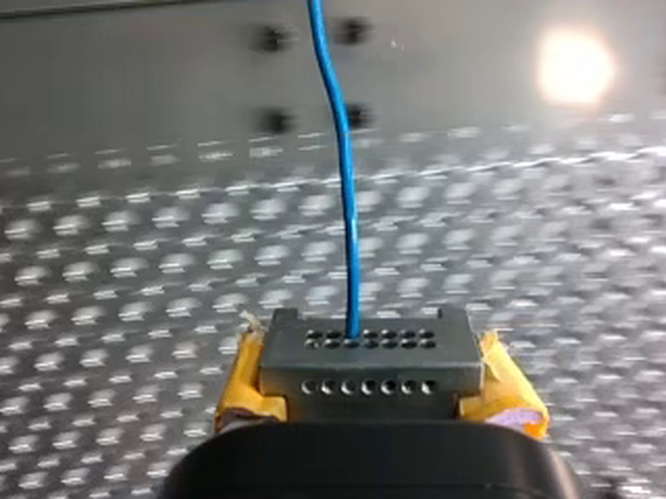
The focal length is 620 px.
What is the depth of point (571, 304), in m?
0.277
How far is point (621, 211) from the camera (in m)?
0.264
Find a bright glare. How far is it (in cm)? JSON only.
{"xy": [577, 67], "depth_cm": 24.4}
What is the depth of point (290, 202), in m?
0.258
